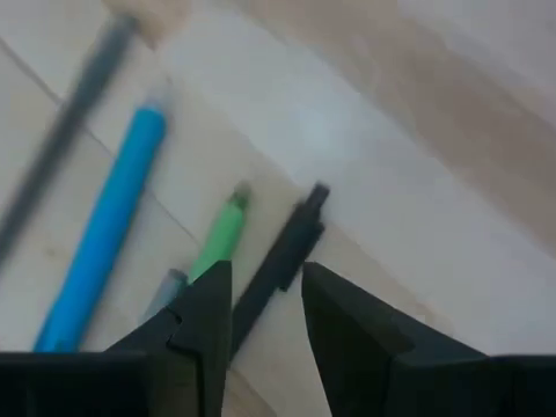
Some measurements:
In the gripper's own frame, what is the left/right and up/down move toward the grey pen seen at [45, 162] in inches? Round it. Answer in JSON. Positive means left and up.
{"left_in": 4, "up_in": 1}
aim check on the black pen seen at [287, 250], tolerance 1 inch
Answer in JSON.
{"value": true}
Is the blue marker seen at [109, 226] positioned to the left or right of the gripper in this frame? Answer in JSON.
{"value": "left"}
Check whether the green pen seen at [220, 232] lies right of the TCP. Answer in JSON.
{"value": false}
